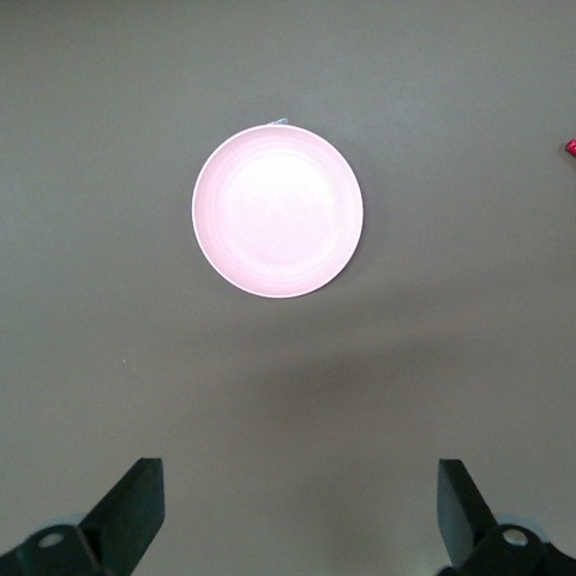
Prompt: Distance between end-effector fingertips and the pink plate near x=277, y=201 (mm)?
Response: 427 mm.

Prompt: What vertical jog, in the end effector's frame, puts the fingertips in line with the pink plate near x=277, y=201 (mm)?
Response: 137 mm up.

